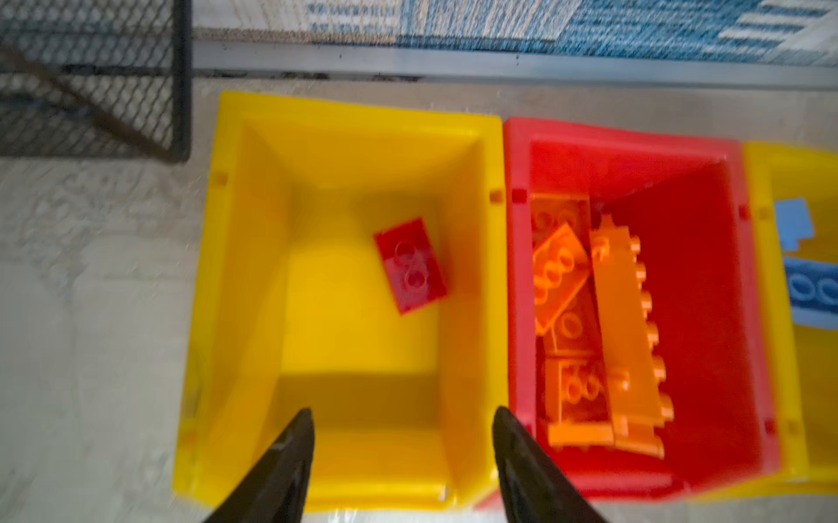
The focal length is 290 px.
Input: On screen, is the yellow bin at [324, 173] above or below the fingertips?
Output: Above
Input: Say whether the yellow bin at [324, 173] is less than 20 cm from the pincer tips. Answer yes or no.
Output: Yes
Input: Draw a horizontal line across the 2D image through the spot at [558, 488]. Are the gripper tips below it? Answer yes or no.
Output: No
